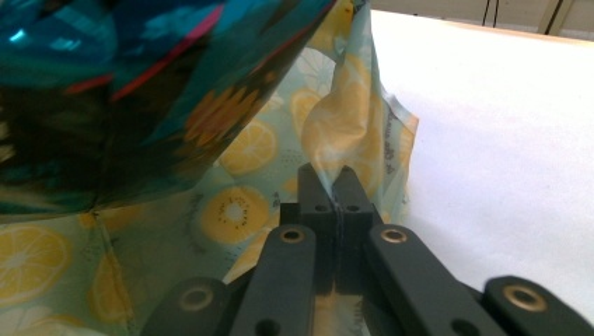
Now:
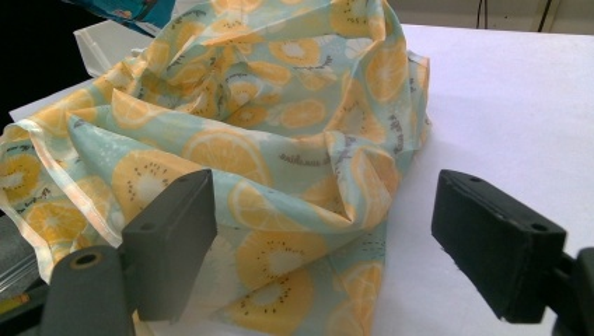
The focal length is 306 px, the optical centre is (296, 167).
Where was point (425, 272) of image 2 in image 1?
out of view
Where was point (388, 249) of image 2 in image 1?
out of view
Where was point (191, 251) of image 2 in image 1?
on the gripper
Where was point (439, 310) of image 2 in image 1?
out of view
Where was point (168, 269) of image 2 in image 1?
on the gripper
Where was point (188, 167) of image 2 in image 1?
out of view
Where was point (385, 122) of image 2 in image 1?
hidden
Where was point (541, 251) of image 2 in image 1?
on the gripper
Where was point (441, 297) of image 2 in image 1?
out of view
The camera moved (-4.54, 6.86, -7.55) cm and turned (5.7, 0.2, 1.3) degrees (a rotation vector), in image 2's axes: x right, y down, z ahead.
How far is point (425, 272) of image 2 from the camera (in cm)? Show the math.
Same point in image 1: out of view, so can't triangulate
Depth: about 17.4 cm
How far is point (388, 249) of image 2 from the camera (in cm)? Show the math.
Same point in image 1: out of view, so can't triangulate
Depth: about 18.9 cm
